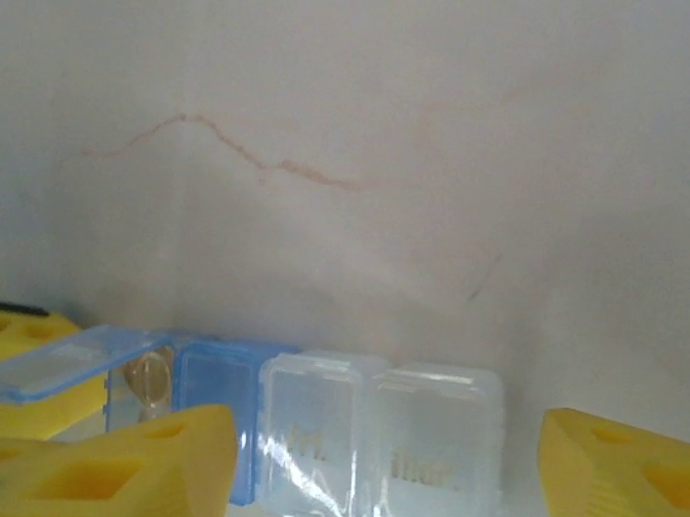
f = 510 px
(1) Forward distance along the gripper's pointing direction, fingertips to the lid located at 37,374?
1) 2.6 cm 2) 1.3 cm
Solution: 1) 2.6 cm
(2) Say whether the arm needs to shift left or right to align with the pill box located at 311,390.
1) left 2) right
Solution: 1) left
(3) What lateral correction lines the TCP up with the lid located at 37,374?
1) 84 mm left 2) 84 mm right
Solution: 1) 84 mm left
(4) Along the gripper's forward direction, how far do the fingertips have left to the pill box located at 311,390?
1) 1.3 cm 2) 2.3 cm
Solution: 2) 2.3 cm
